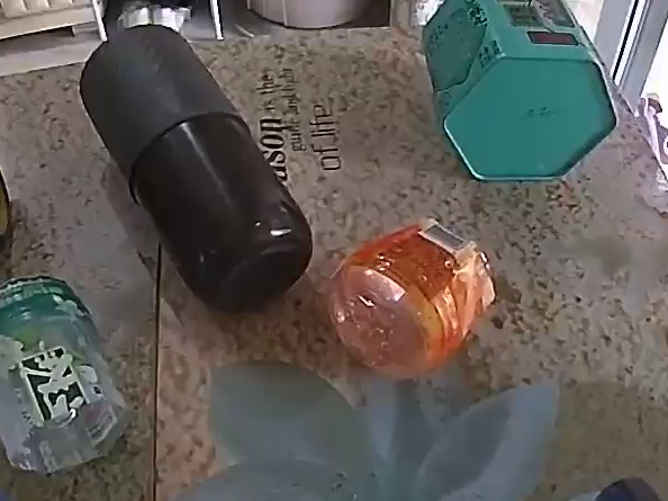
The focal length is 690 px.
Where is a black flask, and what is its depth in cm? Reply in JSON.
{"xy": [178, 139], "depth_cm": 34.4}
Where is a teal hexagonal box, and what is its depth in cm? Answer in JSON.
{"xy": [522, 98], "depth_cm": 35.9}
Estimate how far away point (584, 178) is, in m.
0.415
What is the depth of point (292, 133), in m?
0.444
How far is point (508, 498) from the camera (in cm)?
30.5
